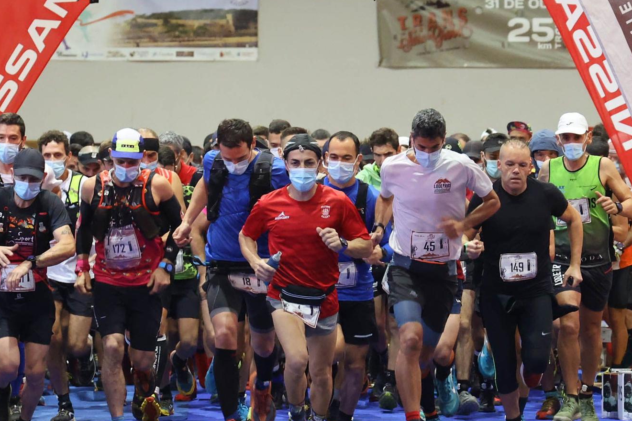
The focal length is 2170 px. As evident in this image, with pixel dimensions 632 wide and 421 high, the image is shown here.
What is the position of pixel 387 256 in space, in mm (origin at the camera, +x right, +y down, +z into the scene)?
(539, 351, 16454)

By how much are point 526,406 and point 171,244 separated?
4.76m

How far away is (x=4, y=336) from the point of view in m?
15.0

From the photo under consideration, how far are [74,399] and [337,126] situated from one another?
16727mm

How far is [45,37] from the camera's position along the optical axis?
65.5 ft

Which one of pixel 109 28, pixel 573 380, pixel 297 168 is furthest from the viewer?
pixel 109 28

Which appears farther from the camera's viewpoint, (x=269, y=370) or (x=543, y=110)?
(x=543, y=110)

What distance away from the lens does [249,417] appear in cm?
1613

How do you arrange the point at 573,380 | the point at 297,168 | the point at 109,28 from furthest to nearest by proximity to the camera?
the point at 109,28
the point at 573,380
the point at 297,168

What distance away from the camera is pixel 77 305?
18.0 meters

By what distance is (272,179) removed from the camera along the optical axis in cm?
1515

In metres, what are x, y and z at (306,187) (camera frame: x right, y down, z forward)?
(-0.06, -0.15, 13.71)

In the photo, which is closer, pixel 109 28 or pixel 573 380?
pixel 573 380

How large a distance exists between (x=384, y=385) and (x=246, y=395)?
7.32ft

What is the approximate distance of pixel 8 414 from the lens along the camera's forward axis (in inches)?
634

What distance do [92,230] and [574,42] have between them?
525 centimetres

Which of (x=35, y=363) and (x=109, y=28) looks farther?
(x=109, y=28)

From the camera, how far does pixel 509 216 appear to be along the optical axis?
604 inches

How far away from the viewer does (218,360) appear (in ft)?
49.5

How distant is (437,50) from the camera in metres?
36.3

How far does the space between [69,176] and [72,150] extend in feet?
11.7

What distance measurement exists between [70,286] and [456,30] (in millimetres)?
18926

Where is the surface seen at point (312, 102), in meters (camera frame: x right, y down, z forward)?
(-0.06, -1.82, 36.34)
